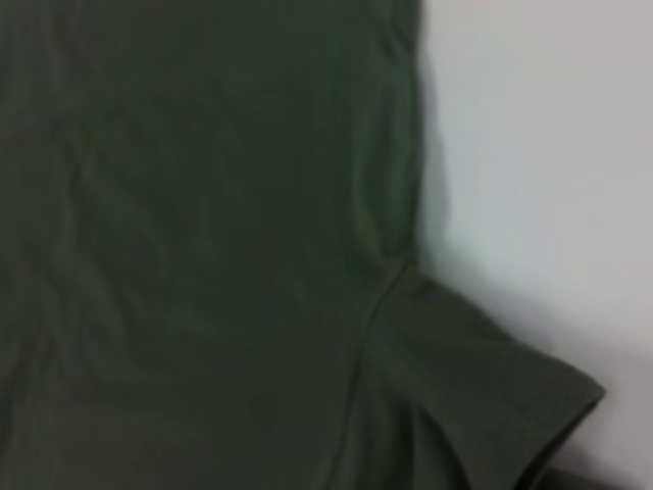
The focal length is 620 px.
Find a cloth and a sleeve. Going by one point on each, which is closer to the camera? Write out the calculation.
Cloth: at (222, 321), depth ≈ 33.6 cm
Sleeve: at (502, 402), depth ≈ 24.8 cm
Compare the depths: 24.8 < 33.6
Answer: sleeve
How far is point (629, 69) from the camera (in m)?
0.278
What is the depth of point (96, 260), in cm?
39.9
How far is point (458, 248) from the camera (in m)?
0.288
